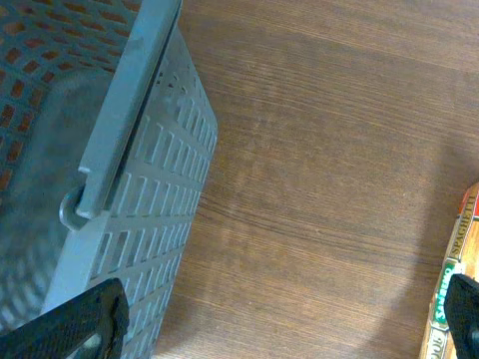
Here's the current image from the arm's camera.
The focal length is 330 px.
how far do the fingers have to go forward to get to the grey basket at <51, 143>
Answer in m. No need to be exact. 0.32
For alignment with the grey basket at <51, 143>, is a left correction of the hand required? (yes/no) Yes.
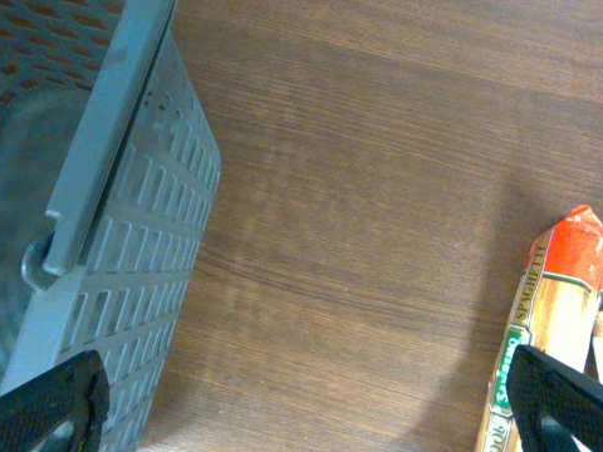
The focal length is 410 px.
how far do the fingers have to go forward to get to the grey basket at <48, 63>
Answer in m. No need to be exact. 0.34
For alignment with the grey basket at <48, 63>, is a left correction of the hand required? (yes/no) Yes.
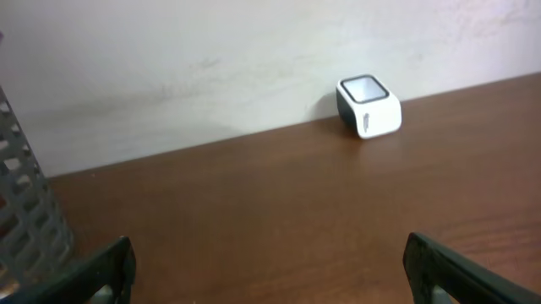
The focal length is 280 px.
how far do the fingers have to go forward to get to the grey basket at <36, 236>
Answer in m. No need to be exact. 0.14
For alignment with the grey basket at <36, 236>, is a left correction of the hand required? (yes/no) Yes.
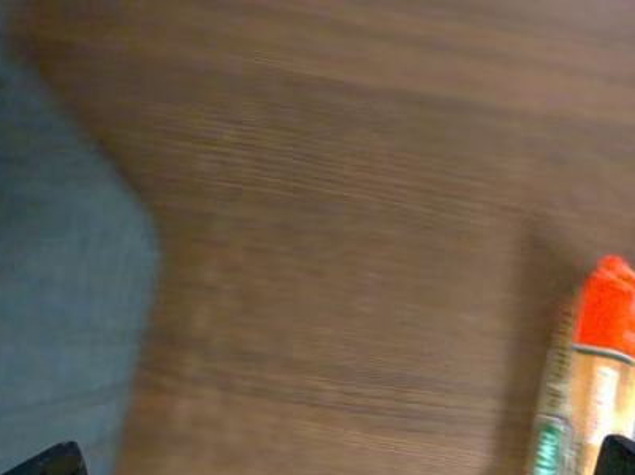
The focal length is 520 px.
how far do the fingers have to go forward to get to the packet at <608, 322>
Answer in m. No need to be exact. 0.23
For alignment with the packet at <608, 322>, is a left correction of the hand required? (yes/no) No.
